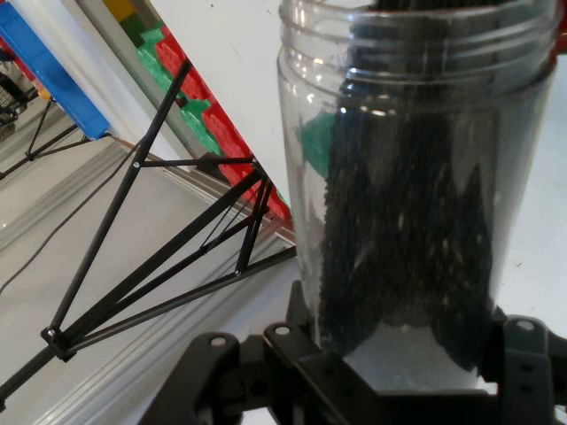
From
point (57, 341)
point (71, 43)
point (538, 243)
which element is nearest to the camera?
point (538, 243)

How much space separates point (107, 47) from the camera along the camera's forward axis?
1175 mm

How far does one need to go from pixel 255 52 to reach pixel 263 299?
672 millimetres

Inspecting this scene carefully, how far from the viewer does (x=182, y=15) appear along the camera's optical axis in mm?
601

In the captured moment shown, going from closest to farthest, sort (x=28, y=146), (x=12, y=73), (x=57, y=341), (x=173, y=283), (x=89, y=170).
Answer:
(x=57, y=341) < (x=173, y=283) < (x=89, y=170) < (x=28, y=146) < (x=12, y=73)

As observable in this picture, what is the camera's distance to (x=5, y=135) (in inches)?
136.49

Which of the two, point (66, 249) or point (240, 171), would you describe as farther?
point (66, 249)

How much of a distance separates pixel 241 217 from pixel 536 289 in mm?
938

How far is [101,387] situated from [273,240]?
0.46 metres

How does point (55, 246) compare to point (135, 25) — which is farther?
point (55, 246)

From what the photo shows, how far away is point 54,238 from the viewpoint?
2.10 m

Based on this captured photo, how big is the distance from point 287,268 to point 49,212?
1637 millimetres

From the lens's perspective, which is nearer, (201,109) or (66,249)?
(201,109)

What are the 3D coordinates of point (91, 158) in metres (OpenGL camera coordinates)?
(-0.950, 0.264, -2.662)

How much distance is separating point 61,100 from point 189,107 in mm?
1011

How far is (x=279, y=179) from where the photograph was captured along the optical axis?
0.76 meters

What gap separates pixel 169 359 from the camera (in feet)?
3.60

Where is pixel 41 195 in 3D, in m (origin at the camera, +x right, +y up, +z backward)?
(-1.162, 0.082, -2.586)

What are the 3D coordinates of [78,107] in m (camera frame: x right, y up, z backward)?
(-0.745, 0.380, -1.957)

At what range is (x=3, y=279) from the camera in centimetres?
206.5

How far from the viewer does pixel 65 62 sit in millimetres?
1783

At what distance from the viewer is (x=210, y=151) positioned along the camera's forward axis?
3.997ft

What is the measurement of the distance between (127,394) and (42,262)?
108.9 centimetres
